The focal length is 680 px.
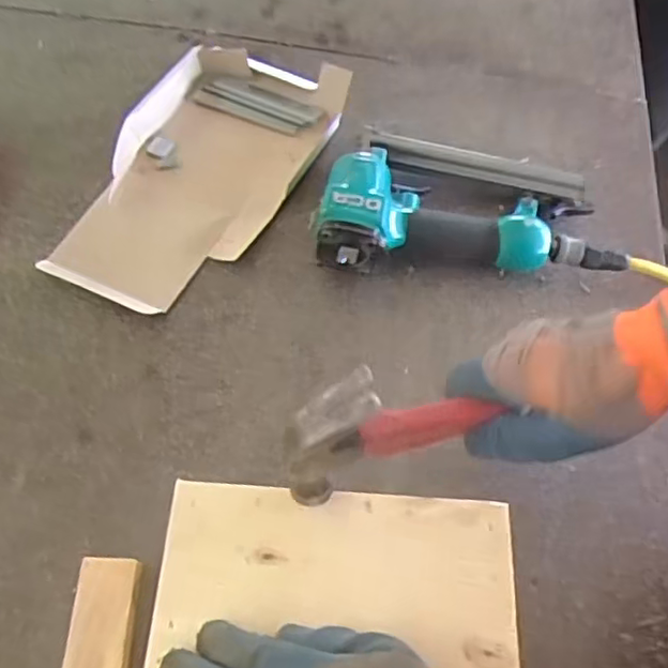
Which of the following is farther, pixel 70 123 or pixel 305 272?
pixel 70 123

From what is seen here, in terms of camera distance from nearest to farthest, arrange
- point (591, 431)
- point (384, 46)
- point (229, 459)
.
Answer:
point (591, 431)
point (229, 459)
point (384, 46)

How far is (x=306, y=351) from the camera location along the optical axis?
0.55m

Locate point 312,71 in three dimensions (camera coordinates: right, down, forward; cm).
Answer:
(-2.4, -28.5, 74.1)

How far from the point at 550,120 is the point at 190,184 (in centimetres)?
36.9

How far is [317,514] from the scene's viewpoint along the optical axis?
0.46 m

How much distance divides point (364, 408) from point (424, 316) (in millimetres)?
217

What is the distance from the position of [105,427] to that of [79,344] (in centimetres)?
7.7

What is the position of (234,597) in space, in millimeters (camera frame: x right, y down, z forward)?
(-64, 169, 438)

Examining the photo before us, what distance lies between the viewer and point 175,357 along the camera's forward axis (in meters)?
0.55

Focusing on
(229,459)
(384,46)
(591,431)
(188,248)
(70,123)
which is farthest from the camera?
(384,46)

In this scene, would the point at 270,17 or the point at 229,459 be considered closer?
the point at 229,459

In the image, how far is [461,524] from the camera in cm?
46.3

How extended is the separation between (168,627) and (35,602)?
3.90 inches

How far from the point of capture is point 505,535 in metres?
0.46

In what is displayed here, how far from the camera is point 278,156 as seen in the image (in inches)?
26.00

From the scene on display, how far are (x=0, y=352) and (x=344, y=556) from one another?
0.32 m

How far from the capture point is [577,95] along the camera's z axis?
28.21 inches

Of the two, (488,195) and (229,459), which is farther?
(488,195)

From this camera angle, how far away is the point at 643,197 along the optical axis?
25.31 inches

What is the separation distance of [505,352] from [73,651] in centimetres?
32.4

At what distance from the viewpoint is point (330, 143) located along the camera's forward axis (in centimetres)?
64.8

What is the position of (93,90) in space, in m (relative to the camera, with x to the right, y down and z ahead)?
(-0.243, -0.246, 0.691)
